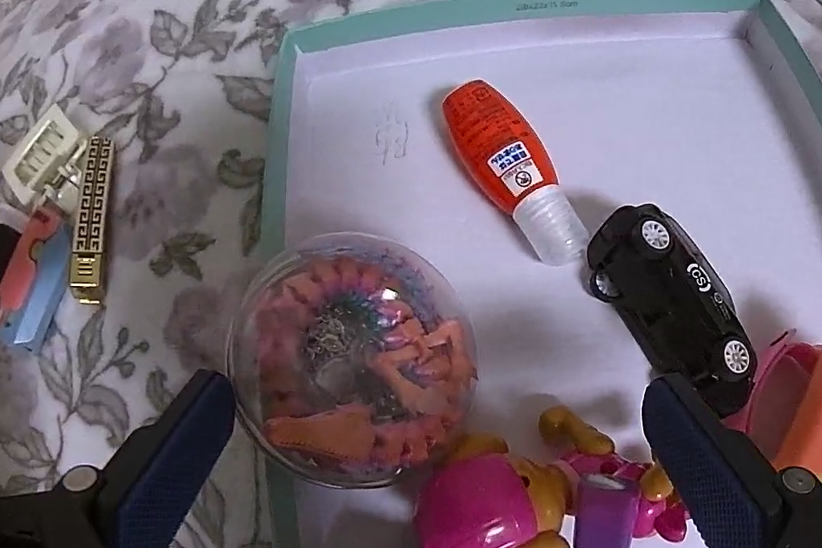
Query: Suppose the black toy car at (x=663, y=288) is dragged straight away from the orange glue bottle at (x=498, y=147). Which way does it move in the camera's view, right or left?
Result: right
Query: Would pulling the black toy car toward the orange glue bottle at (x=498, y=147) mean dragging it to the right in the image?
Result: no
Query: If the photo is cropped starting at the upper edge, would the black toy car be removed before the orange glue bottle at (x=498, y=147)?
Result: no
